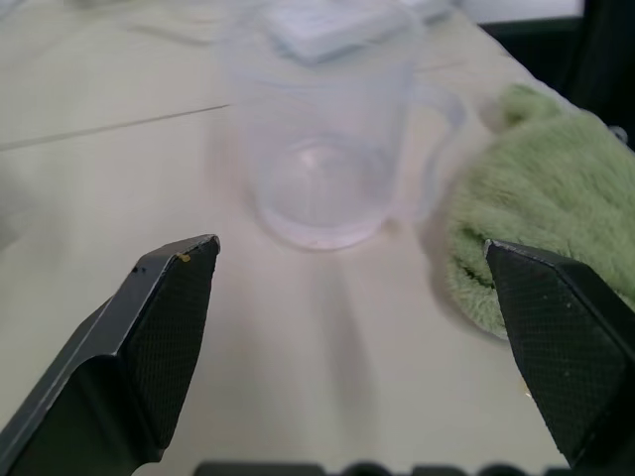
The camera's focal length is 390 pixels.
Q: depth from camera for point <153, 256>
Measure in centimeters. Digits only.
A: 7.6
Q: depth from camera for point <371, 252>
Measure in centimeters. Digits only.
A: 23.0
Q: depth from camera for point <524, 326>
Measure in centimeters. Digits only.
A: 8.3
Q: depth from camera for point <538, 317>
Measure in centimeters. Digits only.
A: 7.8
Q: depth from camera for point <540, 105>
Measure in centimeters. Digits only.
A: 24.9
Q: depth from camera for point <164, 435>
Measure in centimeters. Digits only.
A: 6.7
